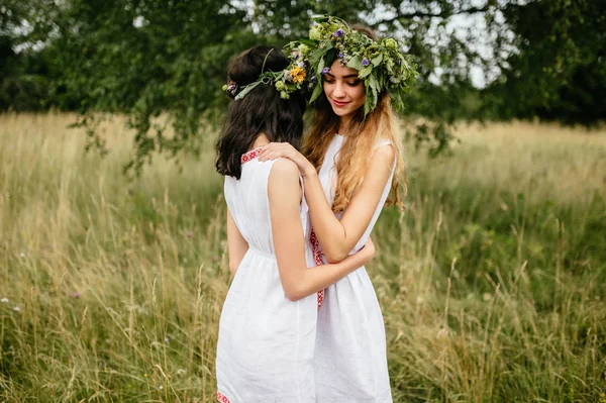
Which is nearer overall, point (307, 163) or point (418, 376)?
point (307, 163)

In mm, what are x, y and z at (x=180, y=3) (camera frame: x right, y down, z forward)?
(-974, -1571, 3488)

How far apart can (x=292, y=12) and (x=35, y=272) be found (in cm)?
269

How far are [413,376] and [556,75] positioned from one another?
3432 mm

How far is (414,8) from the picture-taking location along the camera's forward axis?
12.7ft

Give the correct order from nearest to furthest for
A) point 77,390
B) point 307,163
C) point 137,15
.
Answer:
point 307,163
point 77,390
point 137,15

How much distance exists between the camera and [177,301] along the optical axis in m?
3.01

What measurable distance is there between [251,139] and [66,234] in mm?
2620

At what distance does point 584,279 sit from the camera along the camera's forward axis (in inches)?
141

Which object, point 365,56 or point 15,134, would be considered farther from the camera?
point 15,134

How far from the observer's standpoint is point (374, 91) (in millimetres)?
1744

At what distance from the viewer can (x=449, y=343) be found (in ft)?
8.55

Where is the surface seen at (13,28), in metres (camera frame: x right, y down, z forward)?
(-4.93, -2.94, 7.48)

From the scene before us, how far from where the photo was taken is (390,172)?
5.47ft

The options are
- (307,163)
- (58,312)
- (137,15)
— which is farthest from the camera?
(137,15)

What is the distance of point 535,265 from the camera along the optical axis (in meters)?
3.95

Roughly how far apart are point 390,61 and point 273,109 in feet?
1.74

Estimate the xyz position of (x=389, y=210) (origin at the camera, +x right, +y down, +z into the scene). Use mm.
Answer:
(979, 103, 4980)

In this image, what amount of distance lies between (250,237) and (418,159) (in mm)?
6181

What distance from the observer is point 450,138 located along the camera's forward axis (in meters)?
4.98

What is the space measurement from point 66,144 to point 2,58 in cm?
1146

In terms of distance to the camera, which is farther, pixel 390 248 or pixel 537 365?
pixel 390 248

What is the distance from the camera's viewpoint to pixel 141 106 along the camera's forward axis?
379cm
